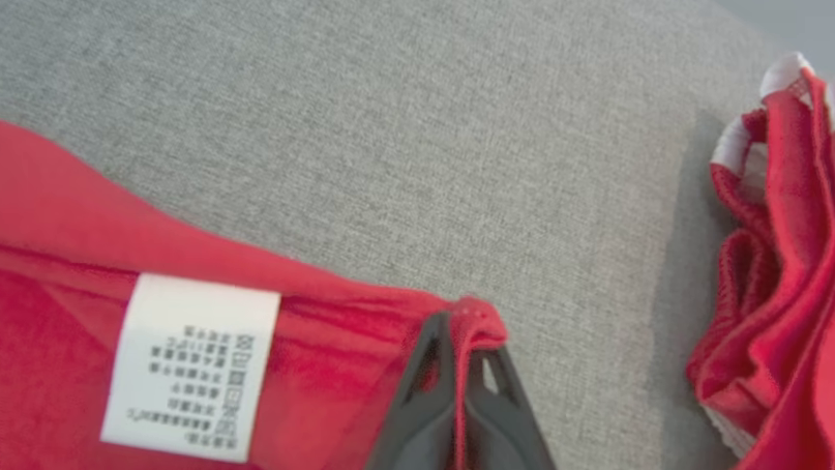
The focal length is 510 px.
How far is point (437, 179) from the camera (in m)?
0.158
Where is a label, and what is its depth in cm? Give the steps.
Location: (192, 366)
Endpoints: (116, 353), (263, 381)
Apparent size = √((263 − 116)² + (381 − 353)²) = 150 px
Physical size ≈ 2.5 cm
Depth = focal length × physical size ÷ apparent size = 510 × 2.5 ÷ 150 = 8.5 cm
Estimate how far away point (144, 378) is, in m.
0.087
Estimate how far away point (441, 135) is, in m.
0.163
